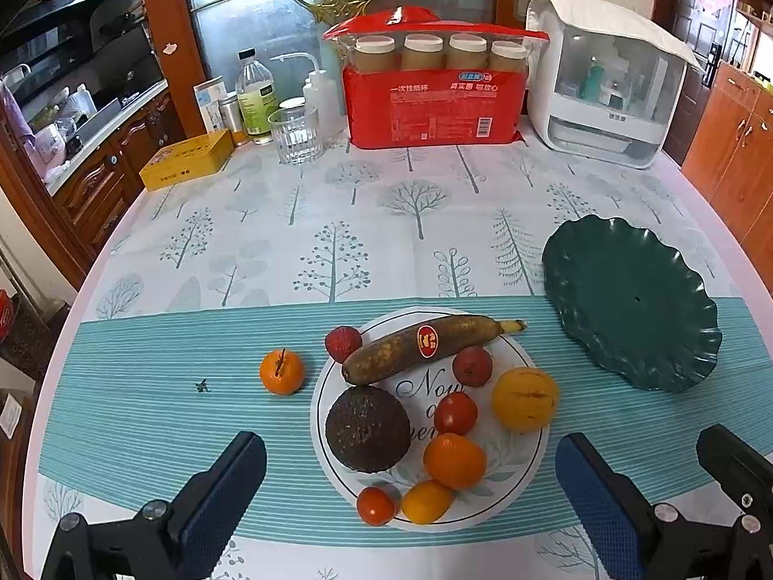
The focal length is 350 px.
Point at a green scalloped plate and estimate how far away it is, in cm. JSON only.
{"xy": [624, 293], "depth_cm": 34.3}
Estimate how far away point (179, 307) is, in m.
0.356
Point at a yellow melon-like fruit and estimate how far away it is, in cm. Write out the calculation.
Position in the image: (525, 394)
Opposite edges: (513, 431), (534, 367)
Size in the image = √((534 − 513)² + (431 − 367)²) = 67 px
Actual size ≈ 5.0 cm
Depth = focal length × actual size / size in the image = 350 × 5.0 / 67 = 26.1 cm
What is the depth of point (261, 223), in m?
0.427
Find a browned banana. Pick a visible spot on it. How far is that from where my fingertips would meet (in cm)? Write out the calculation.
Where the fingertips would meet: at (406, 428), depth ≈ 13.1 cm
Browned banana: at (432, 340), depth ≈ 28.4 cm
Ahead = object depth − fingertip depth = 28.4 − 13.1 = 15.3 cm
Right of the fingertips ≈ 2.1 cm
Down from the fingertips ≈ -3.2 cm
Straight-line distance = √(ahead² + right² + down²) = √(15.3² + 2.1² + (-3.2)²) = 15.8 cm
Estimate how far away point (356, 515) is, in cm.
24.4
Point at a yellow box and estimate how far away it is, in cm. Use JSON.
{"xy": [200, 156], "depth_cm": 48.8}
